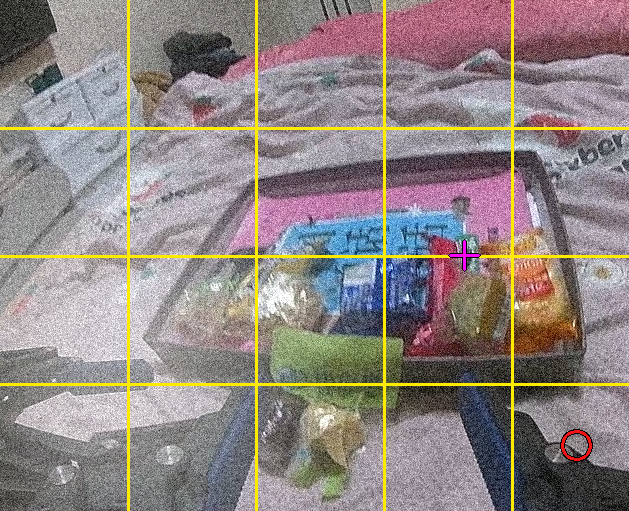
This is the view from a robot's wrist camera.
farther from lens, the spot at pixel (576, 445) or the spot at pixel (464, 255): The spot at pixel (464, 255).
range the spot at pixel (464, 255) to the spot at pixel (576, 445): 15.2 cm.
